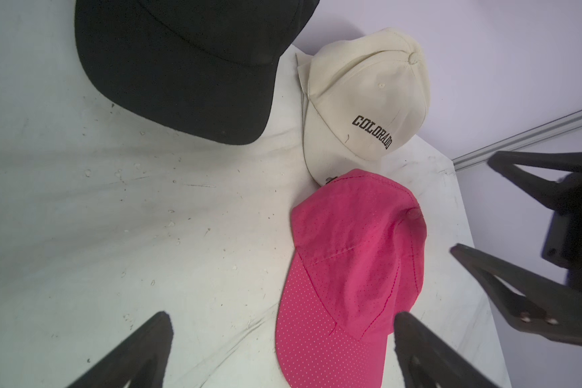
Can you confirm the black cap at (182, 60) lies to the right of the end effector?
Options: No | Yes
No
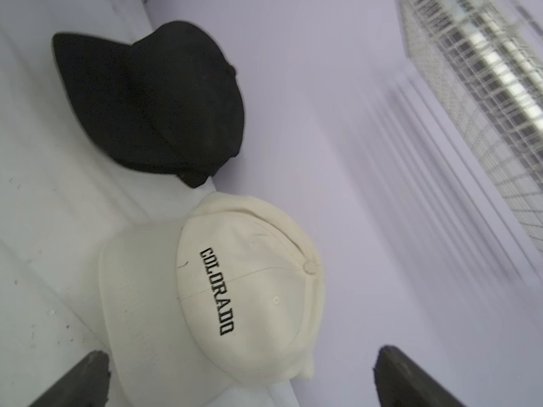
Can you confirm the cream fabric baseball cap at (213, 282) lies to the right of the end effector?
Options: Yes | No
No
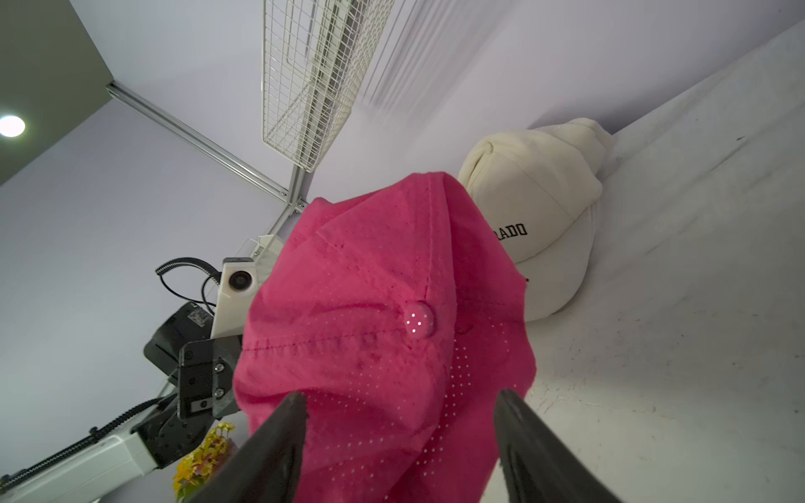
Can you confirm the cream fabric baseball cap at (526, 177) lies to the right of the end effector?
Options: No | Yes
Yes
